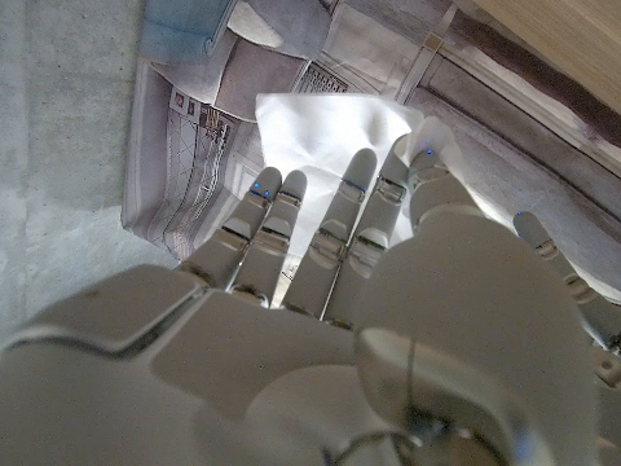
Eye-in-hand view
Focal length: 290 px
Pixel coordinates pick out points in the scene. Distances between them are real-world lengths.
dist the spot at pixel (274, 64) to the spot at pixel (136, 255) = 41.1 inches
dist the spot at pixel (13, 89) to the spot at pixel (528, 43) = 36.7 inches
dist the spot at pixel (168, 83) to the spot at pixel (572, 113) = 32.0 inches
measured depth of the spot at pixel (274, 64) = 24.5 inches
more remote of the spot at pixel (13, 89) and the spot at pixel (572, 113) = the spot at pixel (13, 89)
